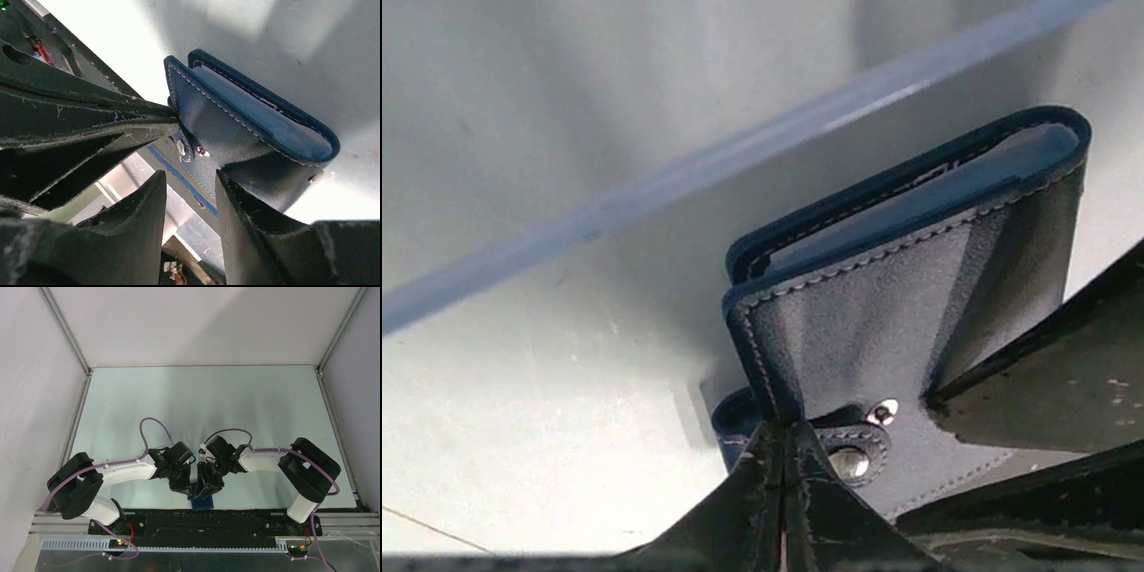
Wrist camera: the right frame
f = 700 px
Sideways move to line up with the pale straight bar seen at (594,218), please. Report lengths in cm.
left 3.0 cm
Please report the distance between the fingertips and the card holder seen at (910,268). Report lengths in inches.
1.8 in
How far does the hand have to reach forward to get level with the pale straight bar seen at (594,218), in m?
0.005 m
